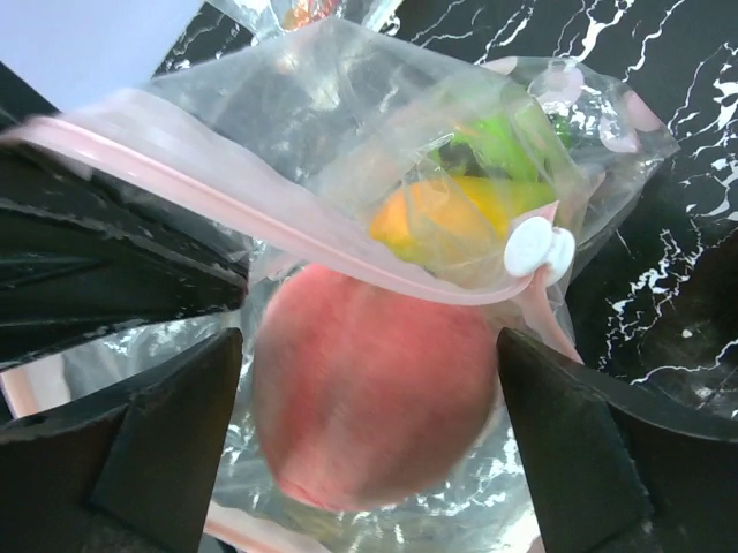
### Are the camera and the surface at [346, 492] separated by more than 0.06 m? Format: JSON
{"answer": true}

